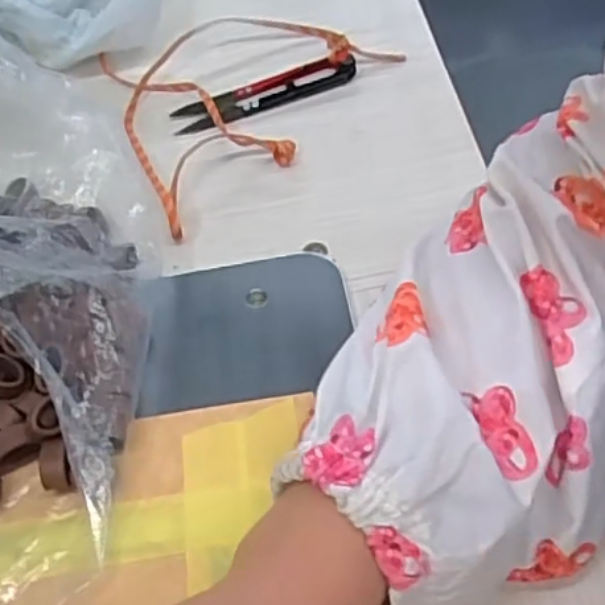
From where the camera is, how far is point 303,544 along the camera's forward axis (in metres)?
0.223

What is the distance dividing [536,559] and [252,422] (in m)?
0.116

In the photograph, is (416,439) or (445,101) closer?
(416,439)

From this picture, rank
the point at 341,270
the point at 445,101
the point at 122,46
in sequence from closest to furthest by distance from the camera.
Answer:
the point at 341,270 < the point at 445,101 < the point at 122,46

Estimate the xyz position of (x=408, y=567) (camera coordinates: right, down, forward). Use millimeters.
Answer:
(29, 73, 222)

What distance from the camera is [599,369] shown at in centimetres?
24.4

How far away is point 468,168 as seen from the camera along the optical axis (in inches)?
15.77

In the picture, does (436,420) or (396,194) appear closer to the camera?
(436,420)

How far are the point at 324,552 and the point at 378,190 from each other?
220mm

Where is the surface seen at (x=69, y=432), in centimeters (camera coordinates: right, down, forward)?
(-8.6, 4.8, 29.7)

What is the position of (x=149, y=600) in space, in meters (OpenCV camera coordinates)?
(-0.052, 0.101, 0.273)

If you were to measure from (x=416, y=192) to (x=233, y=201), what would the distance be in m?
0.091

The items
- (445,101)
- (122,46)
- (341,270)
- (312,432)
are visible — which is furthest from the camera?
(122,46)

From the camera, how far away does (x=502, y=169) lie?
283mm

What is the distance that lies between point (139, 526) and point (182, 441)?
0.120 feet

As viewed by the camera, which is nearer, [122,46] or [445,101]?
[445,101]

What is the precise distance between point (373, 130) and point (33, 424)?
0.756ft

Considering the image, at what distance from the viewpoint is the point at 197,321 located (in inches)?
13.85

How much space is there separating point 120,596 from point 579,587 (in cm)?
15.3

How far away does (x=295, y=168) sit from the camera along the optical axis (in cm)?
41.2

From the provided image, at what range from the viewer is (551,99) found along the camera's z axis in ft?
6.227

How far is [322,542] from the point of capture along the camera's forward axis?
22.2 centimetres

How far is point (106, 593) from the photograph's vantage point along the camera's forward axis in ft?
0.899
